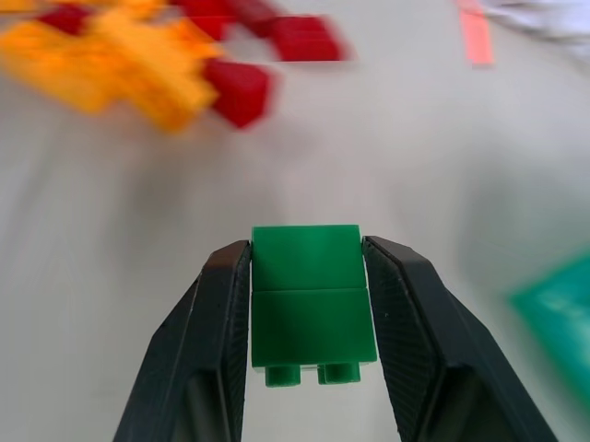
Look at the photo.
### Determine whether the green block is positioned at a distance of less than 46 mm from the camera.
No

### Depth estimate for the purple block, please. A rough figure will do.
I can't see the purple block here.

